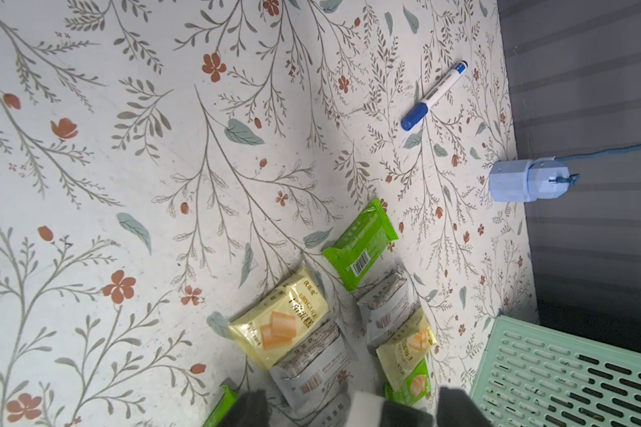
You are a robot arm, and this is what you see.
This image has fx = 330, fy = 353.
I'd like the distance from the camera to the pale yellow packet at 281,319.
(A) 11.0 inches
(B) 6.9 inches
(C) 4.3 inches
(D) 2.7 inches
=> A
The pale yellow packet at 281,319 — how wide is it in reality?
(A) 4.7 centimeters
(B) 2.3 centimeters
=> A
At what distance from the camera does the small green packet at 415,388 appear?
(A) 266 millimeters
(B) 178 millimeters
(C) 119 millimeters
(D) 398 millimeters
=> D
